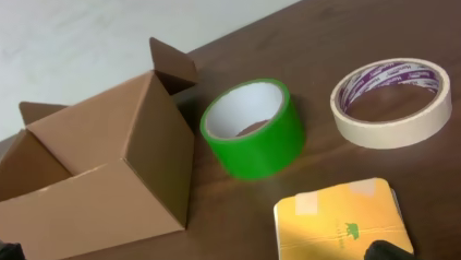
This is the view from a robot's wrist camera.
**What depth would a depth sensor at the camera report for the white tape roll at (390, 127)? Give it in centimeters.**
26.8

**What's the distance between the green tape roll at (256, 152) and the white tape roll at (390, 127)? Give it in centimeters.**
10.5

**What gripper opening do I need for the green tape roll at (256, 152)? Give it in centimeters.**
8.2

